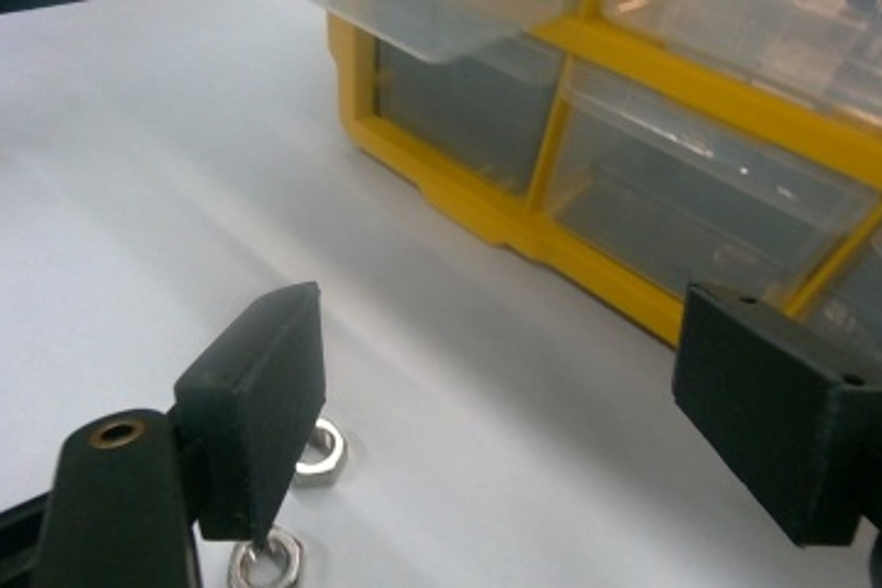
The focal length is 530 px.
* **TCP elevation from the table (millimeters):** 107
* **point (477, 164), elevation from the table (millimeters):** 32
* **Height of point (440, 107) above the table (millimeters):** 52
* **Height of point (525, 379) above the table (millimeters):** 0
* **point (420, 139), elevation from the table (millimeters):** 26
